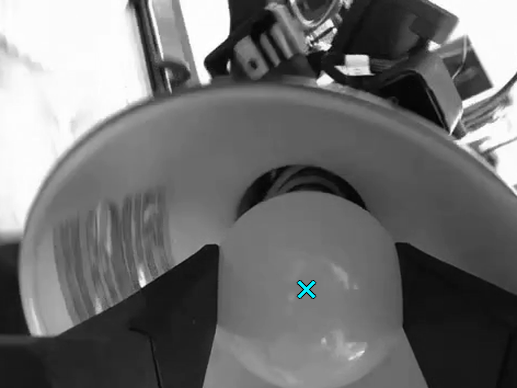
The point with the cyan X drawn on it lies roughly 2 cm from the fingertips.
